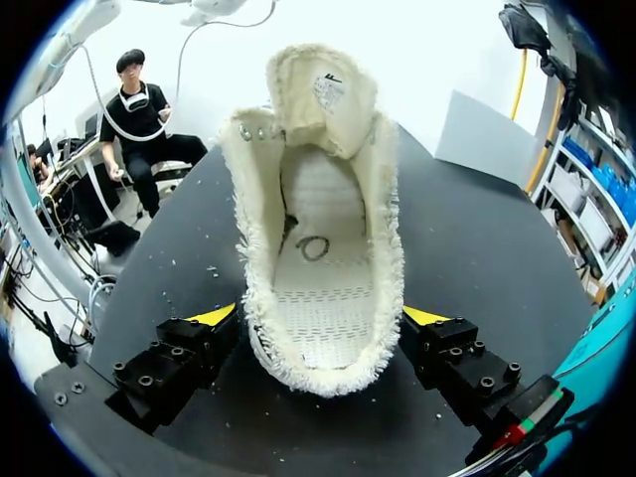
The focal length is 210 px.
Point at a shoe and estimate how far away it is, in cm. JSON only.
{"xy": [312, 159], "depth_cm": 16.1}
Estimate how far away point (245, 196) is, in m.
0.091
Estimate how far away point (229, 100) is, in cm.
119.1
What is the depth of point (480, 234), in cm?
18.9
